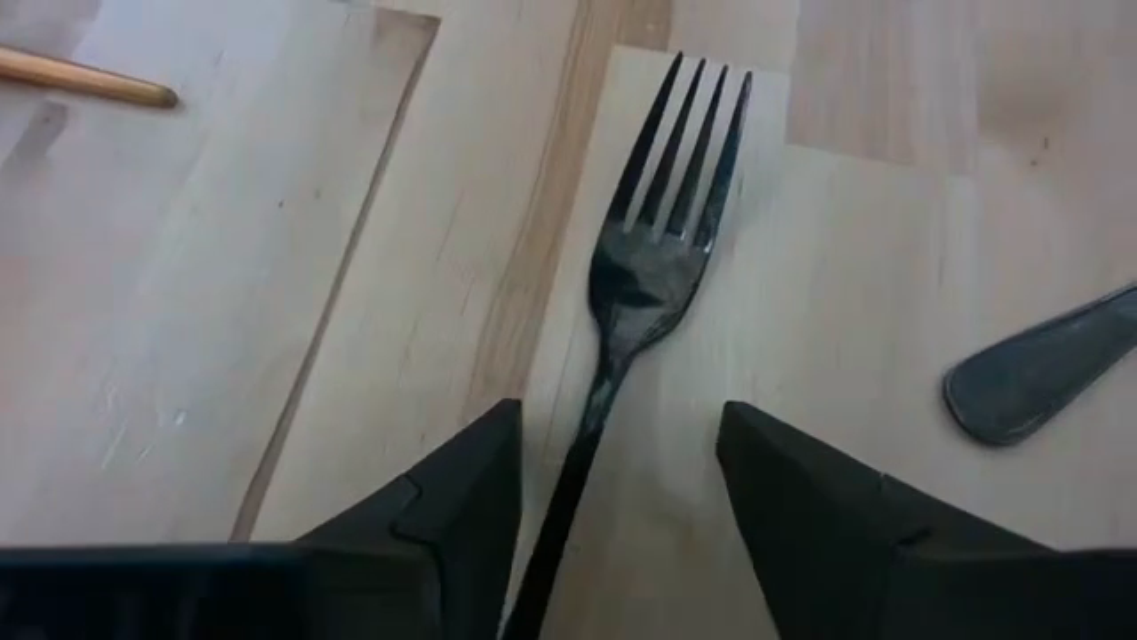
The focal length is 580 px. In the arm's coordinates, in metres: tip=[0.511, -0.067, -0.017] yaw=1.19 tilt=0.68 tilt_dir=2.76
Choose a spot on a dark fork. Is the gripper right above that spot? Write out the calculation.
Dark fork: pixel (640, 287)
Going straight down, the gripper lands at: (626, 425)
Offset right in the image ≈ 0.003 m
Offset up in the image ≈ 0.026 m
Image right, in the arm's axes = (cos(yaw), sin(yaw)) = (cos(1.19), sin(1.19)) = (0.372, 0.928)
Image up, in the arm's axes = (-sin(yaw), cos(yaw)) = (-0.928, 0.372)
Move = offset right × image right + offset up × image up = 0.003 × (0.372, 0.928) + 0.026 × (-0.928, 0.372) = (-0.023, 0.012) m
Goal = tip + move = (0.511, -0.067) + (-0.023, 0.012) = (0.488, -0.055) m
Length of the move = √((-0.023)² + 0.012²) = 0.026 m
Lined up (within 0.02 m)? 0.026 ≥ 0.02, so no
